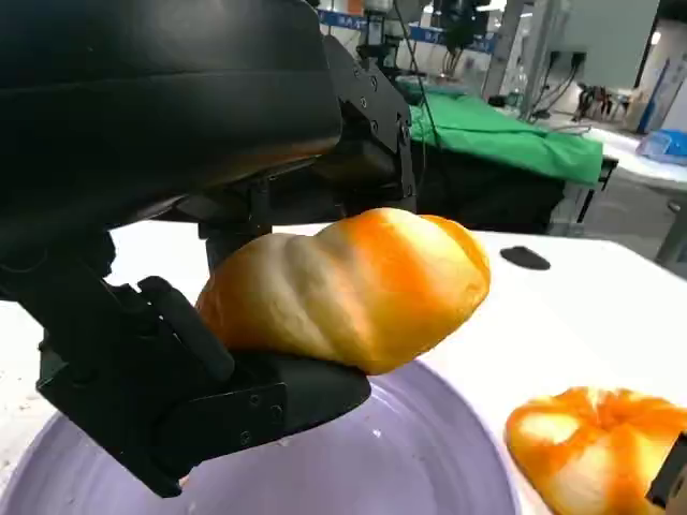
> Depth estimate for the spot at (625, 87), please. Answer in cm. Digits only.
101.9
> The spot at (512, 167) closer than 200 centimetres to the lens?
yep
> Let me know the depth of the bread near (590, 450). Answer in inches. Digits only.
7.6
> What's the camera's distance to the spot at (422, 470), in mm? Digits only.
204
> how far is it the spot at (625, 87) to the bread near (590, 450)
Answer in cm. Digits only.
112.0
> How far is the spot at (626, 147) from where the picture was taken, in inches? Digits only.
46.1
